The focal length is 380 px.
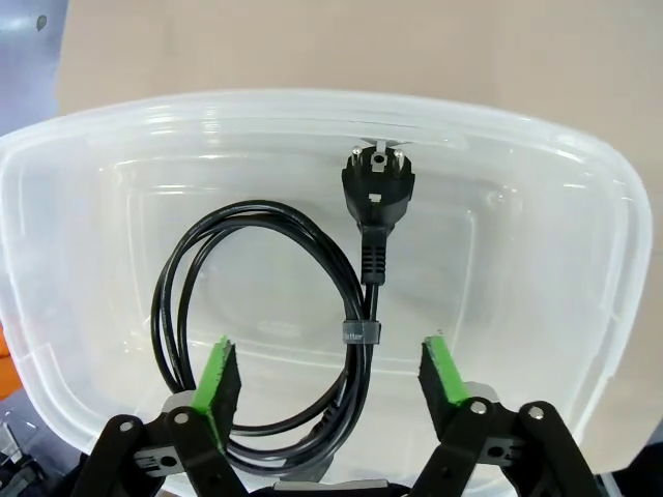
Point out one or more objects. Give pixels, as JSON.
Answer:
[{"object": "clear plastic bin", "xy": [311, 103]}]

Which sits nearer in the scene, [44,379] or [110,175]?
[44,379]

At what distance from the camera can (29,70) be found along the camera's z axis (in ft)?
3.848

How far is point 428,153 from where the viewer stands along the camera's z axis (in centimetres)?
20.8

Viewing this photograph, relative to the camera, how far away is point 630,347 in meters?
0.229

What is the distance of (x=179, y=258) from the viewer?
0.224 metres

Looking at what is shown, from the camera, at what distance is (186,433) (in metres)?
0.089

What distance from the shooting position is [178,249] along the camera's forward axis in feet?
0.728

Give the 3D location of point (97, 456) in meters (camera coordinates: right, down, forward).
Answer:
(-0.062, 0.054, 0.077)

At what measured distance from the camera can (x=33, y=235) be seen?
0.187 metres

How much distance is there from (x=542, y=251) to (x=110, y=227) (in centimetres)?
30.9

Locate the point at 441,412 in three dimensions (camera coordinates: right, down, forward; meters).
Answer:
(0.036, 0.051, 0.111)

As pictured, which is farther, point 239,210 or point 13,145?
point 239,210

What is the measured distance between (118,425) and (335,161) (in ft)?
0.592

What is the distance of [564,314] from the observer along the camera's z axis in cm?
23.1

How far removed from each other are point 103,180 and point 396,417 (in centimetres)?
29.1

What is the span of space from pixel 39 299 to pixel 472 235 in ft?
0.943

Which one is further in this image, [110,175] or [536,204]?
[110,175]
